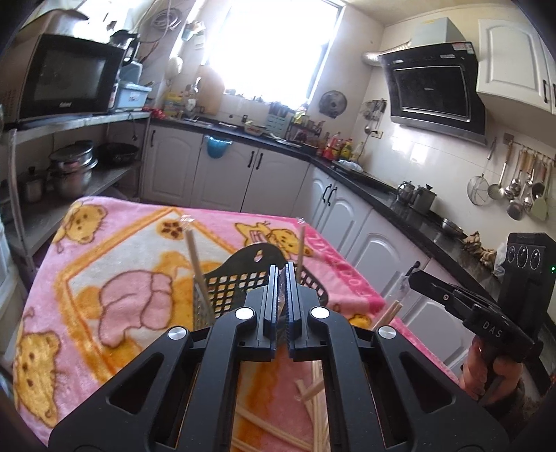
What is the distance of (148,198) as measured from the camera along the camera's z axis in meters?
1.470

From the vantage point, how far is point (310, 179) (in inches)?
61.31

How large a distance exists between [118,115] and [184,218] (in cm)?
75.0

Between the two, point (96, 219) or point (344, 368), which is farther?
point (96, 219)

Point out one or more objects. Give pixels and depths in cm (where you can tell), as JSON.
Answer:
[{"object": "black mesh utensil basket", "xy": [240, 285]}, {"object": "pink bear blanket", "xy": [104, 278], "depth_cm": 28.2}]

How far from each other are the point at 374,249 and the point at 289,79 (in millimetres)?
1865

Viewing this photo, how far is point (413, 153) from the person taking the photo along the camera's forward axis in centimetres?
128.2

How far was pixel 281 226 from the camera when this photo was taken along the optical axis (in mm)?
726

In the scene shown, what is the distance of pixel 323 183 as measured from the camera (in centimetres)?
138.5

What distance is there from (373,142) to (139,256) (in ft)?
6.430

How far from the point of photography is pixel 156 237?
445 millimetres

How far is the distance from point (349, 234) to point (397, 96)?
3.961 ft

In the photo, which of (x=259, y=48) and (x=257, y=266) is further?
(x=259, y=48)

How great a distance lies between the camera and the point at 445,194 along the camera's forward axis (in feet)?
3.278

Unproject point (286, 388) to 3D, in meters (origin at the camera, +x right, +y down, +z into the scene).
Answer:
(0.013, 0.240, 0.240)

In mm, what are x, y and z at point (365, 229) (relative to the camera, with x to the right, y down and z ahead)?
(403, 34, 925)

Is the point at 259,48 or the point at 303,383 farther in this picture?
the point at 259,48

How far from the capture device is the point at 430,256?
569mm
